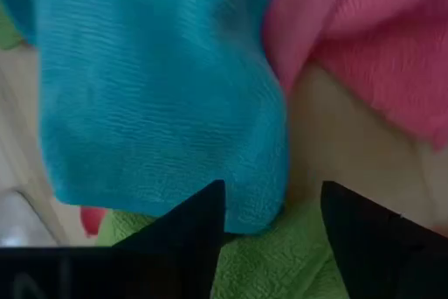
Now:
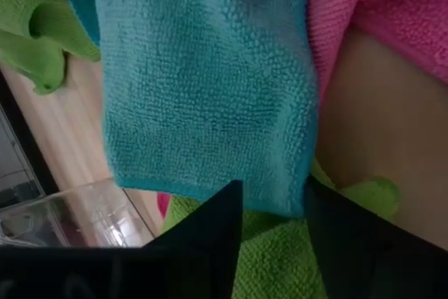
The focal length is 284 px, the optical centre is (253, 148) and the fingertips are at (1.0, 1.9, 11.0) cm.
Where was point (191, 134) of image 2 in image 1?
[157, 147]
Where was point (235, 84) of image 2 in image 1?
[210, 98]
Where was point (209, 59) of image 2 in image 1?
[183, 71]
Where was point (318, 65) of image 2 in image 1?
[282, 89]
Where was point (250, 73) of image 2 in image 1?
[226, 88]
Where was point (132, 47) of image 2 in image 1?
[93, 50]
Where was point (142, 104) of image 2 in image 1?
[104, 113]
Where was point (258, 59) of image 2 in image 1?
[236, 75]
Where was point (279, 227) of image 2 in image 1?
[236, 242]
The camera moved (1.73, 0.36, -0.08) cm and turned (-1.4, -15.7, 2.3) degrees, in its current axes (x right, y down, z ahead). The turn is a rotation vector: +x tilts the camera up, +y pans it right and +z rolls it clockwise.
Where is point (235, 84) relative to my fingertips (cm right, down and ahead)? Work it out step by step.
Match in image 1: (210, 98)
Lens distortion: small
Corrected for the turn = (210, 98) rotated by (1.4, 15.7, -2.3) degrees = (286, 91)
Parallax in x = 286 - 235 = 51 px
Pixels from centre = 286 - 253 = 33 px
Depth = (focal length * move right - pixels from centre * move ahead) / parallax = (284 * 1.73 - 33 * (-0.08)) / 51 = (491.32 - (-2.64)) / 51 = 493.96 / 51 = 9.7 cm
Right of the camera = (x - centre x) * depth / focal length = (235 - 253) * 9.7 / 284 = -0.6 cm
Down from the camera = (y - centre y) * depth / focal length = (84 - 148) * 9.7 / 284 = -2.2 cm
From the fingertips = (right, down, depth) - fingertips = (-0.6, -2.2, 9.7) - (1.0, 1.9, 11.0) = (-1.6, -4.1, -1.3) cm
Would the fingertips close on that exact spot? no
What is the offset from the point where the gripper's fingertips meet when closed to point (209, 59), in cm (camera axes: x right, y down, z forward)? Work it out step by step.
Match in image 1: (183, 71)
Lens distortion: small
Corrected for the turn = (183, 71) rotated by (1.4, 15.7, -2.3) degrees = (259, 67)
Parallax in x = 259 - 209 = 50 px
Pixels from centre = 259 - 253 = 6 px
Depth = (focal length * move right - pixels from centre * move ahead) / parallax = (284 * 1.73 - 6 * (-0.08)) / 50 = (491.32 - (-0.48)) / 50 = 491.8 / 50 = 9.8 cm
Right of the camera = (x - centre x) * depth / focal length = (209 - 253) * 9.8 / 284 = -1.5 cm
Down from the camera = (y - centre y) * depth / focal length = (59 - 148) * 9.8 / 284 = -3.1 cm
From the fingertips = (right, down, depth) - fingertips = (-1.5, -3.1, 9.8) - (1.0, 1.9, 11.0) = (-2.5, -5.0, -1.2) cm
Would the fingertips close on that exact spot? no
